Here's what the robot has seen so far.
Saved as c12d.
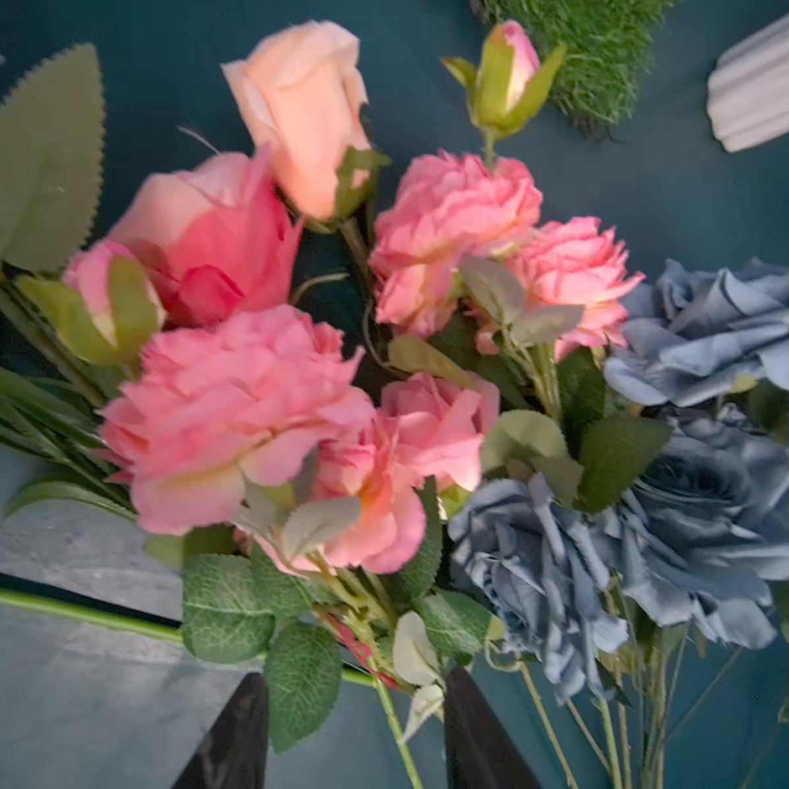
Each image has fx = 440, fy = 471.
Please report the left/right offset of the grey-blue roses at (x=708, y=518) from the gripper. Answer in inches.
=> right: 5.2
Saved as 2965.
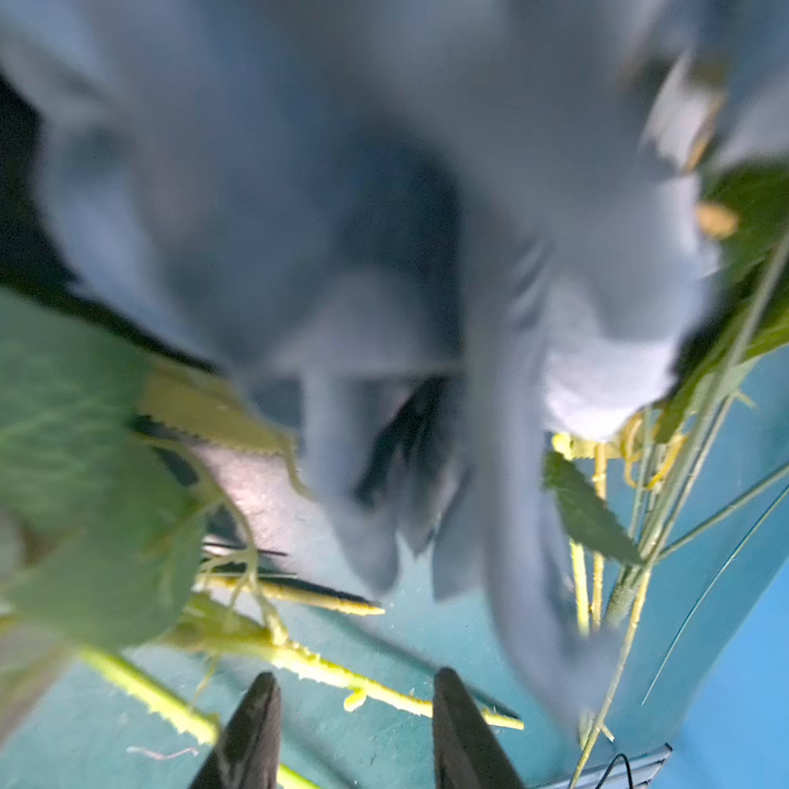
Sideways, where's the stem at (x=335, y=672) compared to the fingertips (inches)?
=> left: 0.3
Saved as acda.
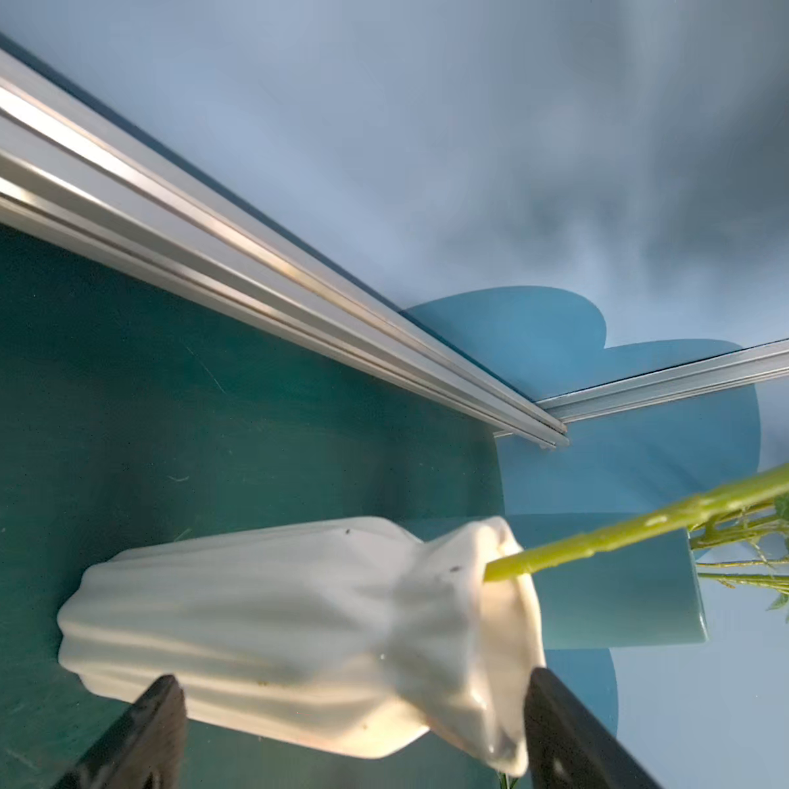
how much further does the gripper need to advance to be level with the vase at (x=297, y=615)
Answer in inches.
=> 0.6
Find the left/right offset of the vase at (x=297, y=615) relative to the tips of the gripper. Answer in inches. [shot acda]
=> left: 0.6
